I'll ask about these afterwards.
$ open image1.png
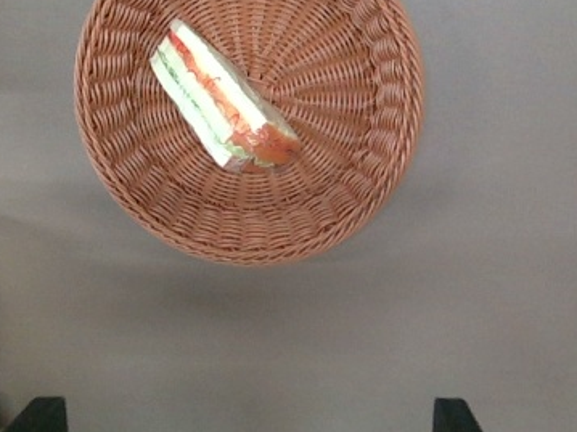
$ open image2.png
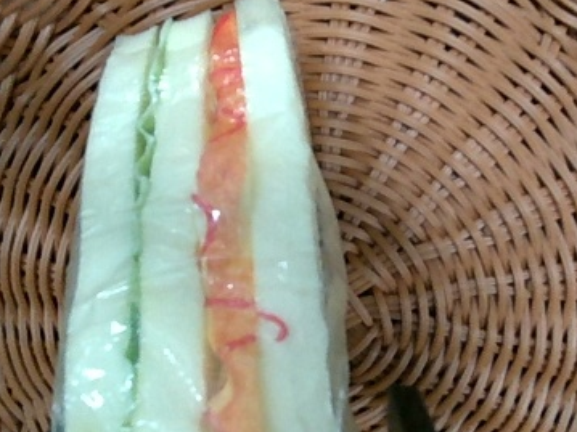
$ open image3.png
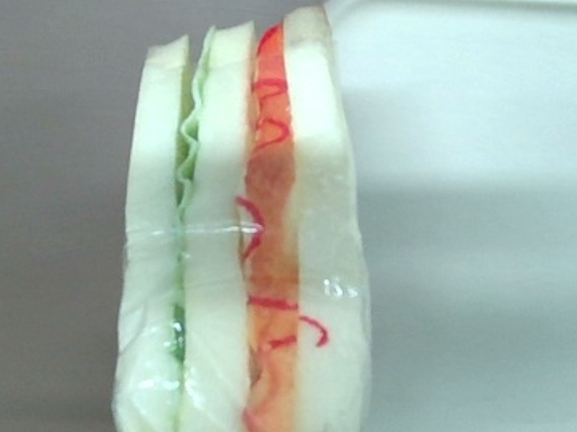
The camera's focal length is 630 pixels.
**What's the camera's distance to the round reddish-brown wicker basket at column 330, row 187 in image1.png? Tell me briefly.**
Its depth is about 57.5 cm.

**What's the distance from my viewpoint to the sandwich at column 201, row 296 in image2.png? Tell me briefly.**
About 11.4 cm.

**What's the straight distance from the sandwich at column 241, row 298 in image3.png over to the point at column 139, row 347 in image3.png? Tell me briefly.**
The distance is about 2.1 cm.

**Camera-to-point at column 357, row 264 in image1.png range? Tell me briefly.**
Roughly 61.4 cm from the viewpoint.

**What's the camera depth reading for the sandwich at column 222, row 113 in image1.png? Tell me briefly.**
It's 46.7 cm away.

